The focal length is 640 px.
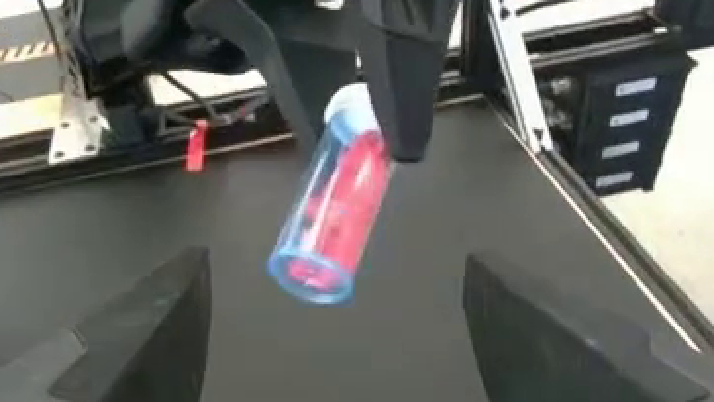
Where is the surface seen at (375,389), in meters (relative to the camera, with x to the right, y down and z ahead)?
(0.010, 0.120, 0.419)

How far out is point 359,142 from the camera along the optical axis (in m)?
0.186

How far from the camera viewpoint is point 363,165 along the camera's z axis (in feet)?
0.598

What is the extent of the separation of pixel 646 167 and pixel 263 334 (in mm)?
540

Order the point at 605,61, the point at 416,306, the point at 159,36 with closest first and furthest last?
the point at 159,36
the point at 416,306
the point at 605,61

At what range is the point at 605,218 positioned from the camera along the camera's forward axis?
1.730 ft

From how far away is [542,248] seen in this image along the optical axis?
1.662 ft

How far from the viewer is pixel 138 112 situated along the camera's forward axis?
590 mm

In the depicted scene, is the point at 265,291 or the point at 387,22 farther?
the point at 265,291

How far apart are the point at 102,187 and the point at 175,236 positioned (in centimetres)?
11.2

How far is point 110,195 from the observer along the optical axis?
0.574 m

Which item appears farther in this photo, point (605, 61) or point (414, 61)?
point (605, 61)

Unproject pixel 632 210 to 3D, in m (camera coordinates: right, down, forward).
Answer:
(0.662, 0.021, 1.631)

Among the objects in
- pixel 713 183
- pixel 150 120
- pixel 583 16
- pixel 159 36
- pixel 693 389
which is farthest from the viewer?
pixel 713 183

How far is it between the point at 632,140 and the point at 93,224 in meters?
0.588

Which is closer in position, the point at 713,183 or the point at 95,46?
the point at 95,46

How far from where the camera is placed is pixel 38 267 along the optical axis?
0.508 m

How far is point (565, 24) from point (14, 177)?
24.08 inches

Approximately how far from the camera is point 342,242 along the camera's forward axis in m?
0.173

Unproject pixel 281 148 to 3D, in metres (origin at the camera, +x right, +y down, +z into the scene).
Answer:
(-0.075, -0.052, 0.617)

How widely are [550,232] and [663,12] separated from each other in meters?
0.346

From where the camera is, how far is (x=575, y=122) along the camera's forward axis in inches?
28.29

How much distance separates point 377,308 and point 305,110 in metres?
0.287
